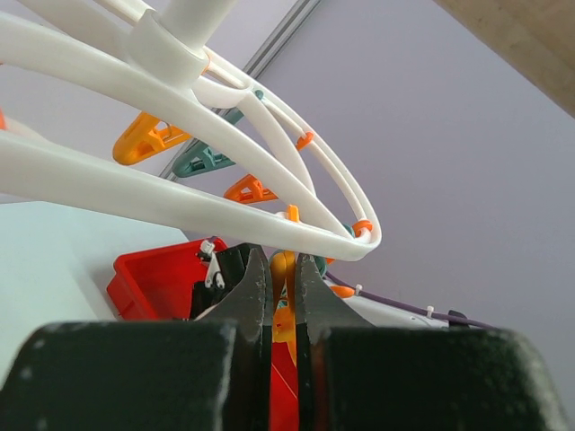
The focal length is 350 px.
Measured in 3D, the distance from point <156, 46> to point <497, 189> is 665 mm.
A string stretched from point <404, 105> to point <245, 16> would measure 342 mm.
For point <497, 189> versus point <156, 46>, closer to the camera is point <156, 46>.
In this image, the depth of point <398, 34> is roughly 663 mm.
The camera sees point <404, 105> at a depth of 673 mm.
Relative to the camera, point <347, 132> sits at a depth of 723 mm.
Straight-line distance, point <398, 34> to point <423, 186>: 294 mm.
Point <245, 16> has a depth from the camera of 641 mm.
